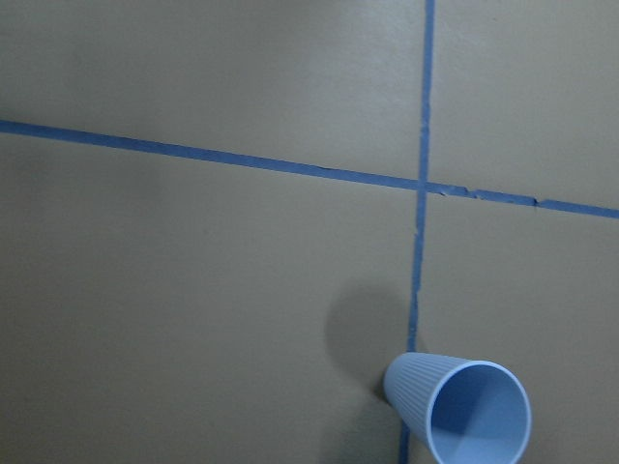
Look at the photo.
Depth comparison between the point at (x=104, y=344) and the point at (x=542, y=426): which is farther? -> The point at (x=542, y=426)
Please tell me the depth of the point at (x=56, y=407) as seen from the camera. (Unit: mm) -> 356 mm
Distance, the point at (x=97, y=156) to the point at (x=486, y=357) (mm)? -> 403 mm
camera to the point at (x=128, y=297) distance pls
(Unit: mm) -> 373 mm
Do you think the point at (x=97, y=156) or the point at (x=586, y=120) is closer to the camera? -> The point at (x=97, y=156)
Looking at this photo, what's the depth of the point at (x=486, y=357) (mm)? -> 441 mm
